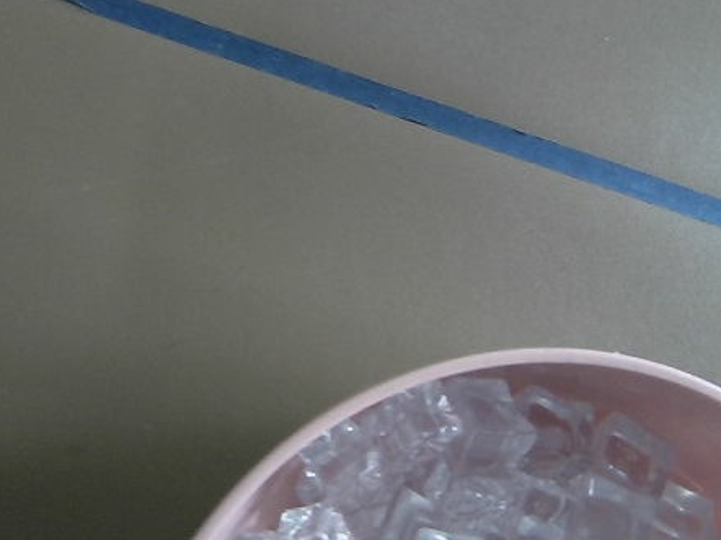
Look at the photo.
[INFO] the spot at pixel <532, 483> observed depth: 23.4 cm
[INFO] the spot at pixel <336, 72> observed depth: 27.7 cm
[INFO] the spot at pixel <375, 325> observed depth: 27.9 cm
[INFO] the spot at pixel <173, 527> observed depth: 27.3 cm
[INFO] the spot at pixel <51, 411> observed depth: 26.9 cm
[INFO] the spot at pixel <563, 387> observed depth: 23.7 cm
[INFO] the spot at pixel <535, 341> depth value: 28.5 cm
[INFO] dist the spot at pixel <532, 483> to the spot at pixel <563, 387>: 3.1 cm
